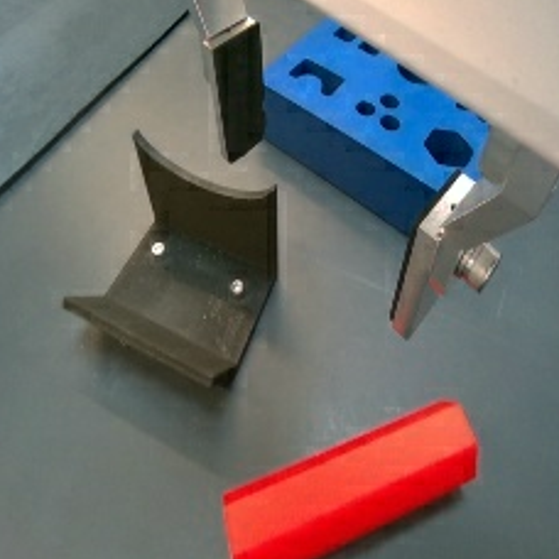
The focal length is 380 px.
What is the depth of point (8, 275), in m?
0.32
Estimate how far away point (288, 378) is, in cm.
28.4
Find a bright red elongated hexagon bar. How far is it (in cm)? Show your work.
Position in the image: (278, 523)
Edges: (231, 544), (474, 439)
Size in the image = sqrt((474 - 231)^2 + (544 - 439)^2) = 265 px
True size ≈ 14.7 cm
Distance = focal length * true size / size in the image = 380 * 14.7 / 265 = 21.1 cm
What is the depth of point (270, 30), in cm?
52.5
